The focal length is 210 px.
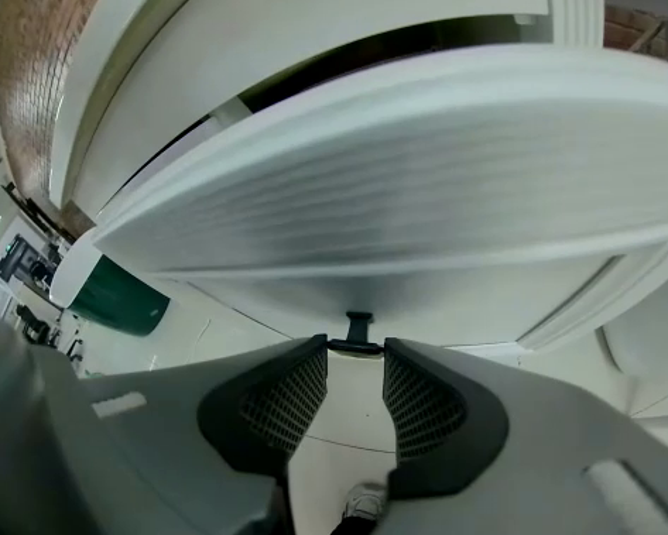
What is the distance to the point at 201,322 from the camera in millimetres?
1035

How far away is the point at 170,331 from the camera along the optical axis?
3.738ft

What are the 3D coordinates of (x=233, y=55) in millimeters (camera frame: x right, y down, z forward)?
(-85, -160, 112)

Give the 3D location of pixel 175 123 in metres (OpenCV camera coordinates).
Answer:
(-0.176, -0.146, 0.173)

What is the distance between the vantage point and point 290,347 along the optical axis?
0.092m

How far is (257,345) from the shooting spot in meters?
0.791

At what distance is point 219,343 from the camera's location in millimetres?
896

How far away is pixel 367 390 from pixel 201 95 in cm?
69.9

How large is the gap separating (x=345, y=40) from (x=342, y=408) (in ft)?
2.432

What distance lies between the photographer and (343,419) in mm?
561

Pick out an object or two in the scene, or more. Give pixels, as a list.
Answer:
- small black drawer handle (359,328)

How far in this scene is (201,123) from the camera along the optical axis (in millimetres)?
177

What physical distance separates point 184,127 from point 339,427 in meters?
0.733

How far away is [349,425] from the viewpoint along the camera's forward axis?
1.797 feet
